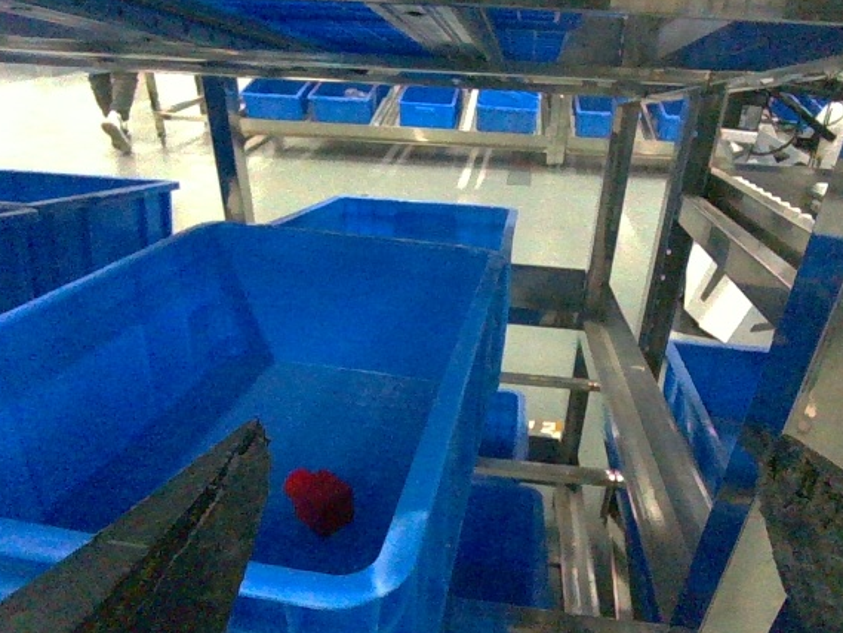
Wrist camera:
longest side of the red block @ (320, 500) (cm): 6
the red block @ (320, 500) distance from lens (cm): 45
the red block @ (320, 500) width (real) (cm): 4
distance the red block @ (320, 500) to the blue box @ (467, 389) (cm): 16
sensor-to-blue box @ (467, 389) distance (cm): 38
